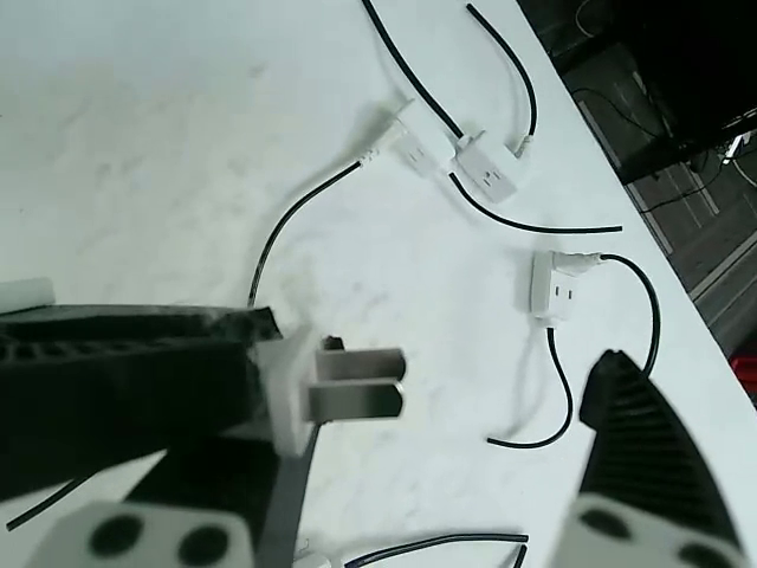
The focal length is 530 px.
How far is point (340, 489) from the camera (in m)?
0.327
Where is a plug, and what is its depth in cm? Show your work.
Pixel: (487, 160)
Opposite edges: (464, 138), (516, 190)
Apparent size = √((516 - 464)² + (190 - 138)²) = 74 px
Actual size ≈ 5.4 cm
Distance from the camera = focal length × actual size / apparent size = 530 × 5.4 / 74 = 38.7 cm
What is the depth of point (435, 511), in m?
0.346
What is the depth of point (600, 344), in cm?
42.3
